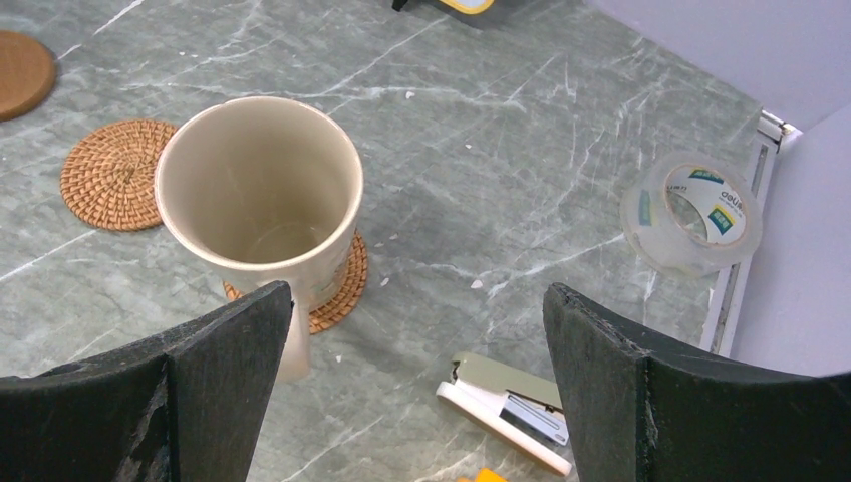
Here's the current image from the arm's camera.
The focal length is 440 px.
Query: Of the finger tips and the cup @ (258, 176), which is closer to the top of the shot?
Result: the cup @ (258, 176)
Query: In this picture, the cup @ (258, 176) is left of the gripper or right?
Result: left
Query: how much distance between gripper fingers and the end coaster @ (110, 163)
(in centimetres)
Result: 31.7
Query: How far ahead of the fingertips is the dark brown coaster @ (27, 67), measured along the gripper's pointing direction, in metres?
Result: 0.249
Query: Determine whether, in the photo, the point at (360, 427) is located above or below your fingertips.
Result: below
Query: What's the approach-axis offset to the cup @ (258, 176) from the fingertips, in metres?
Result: 0.116
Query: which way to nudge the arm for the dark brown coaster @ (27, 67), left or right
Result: left
